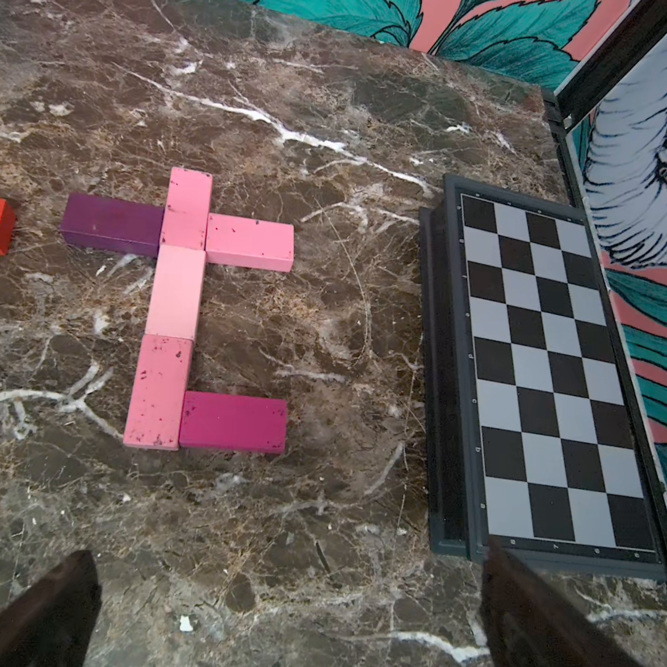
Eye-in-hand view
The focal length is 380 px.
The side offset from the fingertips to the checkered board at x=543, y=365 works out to 16.8 centimeters right.
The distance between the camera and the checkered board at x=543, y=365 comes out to 25.3 centimeters.
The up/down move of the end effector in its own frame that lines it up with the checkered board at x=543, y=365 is 3.4 centimeters down.
